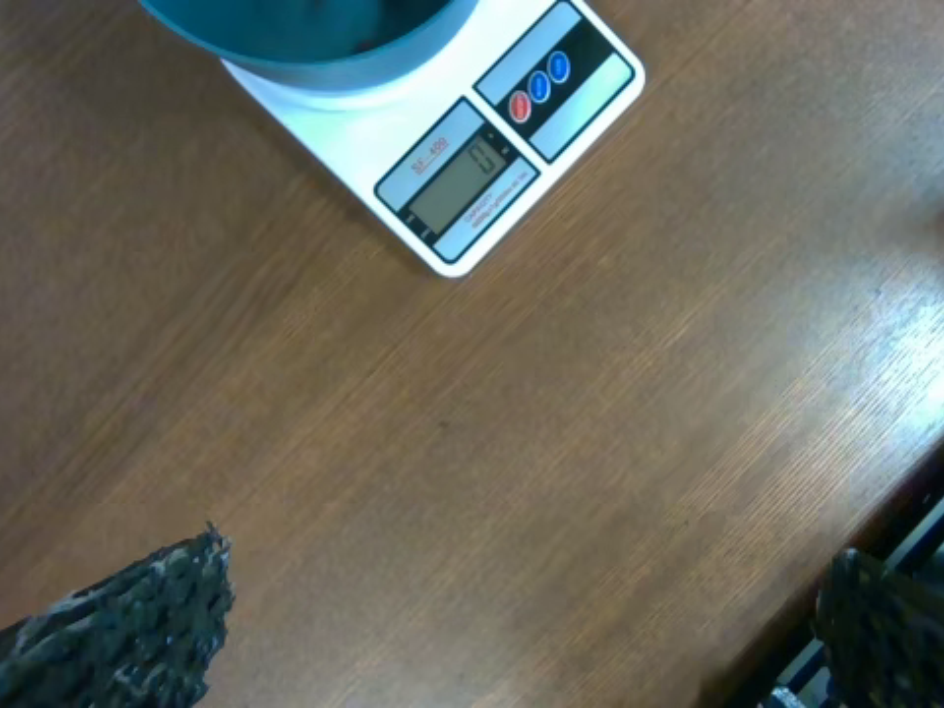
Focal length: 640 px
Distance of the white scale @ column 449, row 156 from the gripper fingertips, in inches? Around 10.6 inches.
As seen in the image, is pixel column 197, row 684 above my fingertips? No.
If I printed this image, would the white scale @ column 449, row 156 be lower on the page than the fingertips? No.
